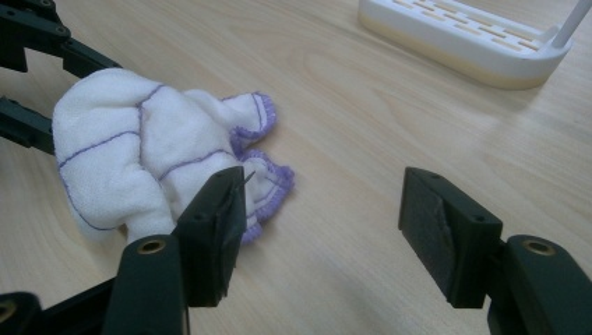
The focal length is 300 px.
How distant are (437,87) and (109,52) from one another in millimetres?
282

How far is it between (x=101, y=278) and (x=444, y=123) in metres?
0.218

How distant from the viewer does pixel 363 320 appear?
0.435 feet

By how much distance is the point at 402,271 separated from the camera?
0.472 feet

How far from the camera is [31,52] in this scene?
28.0 centimetres

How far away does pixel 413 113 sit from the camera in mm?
205

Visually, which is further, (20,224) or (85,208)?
(20,224)

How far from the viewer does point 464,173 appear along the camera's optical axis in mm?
174

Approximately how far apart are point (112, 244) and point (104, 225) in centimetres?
4.4

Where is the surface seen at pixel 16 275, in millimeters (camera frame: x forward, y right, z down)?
(154, -143, 55)

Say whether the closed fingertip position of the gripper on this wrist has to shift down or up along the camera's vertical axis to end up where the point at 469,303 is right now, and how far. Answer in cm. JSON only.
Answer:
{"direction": "down", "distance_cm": 2.7}

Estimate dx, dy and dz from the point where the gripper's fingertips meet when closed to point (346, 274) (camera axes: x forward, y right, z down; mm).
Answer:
(33, 16, 45)

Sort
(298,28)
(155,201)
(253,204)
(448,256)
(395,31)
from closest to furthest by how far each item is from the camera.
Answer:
(448,256) → (155,201) → (253,204) → (395,31) → (298,28)

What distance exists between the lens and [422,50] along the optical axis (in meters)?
0.241

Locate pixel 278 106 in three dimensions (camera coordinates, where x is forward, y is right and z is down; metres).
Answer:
(0.217, -0.012, -0.043)

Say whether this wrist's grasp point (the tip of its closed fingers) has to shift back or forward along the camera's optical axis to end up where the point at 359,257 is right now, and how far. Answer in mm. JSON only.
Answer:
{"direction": "forward", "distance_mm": 37}

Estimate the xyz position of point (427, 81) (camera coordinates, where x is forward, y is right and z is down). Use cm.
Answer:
(22.5, 9.8, -6.4)

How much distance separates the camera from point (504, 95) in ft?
0.694

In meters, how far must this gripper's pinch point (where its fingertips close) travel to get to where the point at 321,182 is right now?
0.065

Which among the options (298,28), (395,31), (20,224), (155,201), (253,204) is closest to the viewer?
(155,201)

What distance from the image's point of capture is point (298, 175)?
181 millimetres

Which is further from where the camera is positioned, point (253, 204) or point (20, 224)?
point (20, 224)

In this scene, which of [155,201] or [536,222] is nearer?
[155,201]

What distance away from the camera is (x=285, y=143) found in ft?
0.644

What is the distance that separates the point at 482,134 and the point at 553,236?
7.0cm

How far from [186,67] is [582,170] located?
0.280 m

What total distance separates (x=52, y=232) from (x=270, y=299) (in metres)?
0.129
